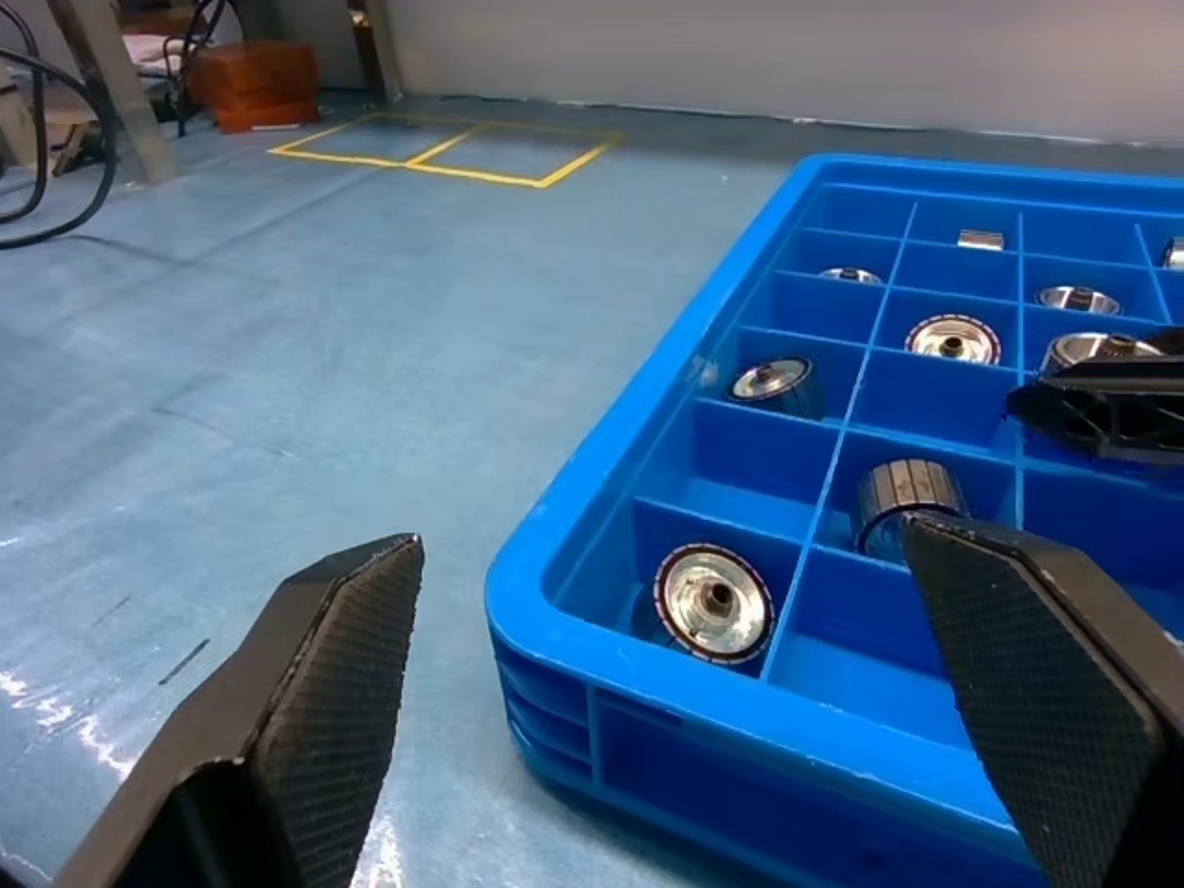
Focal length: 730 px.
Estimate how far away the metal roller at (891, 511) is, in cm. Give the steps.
True size ≈ 3.5 cm
Edges: (856, 535), (950, 473)
Apparent size = √((950 − 856)² + (535 − 473)²) = 113 px
Depth = focal length × true size ÷ apparent size = 730 × 3.5 ÷ 113 = 22.6 cm
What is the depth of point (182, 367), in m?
0.412
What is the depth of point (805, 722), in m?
0.140
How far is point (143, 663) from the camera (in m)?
0.253
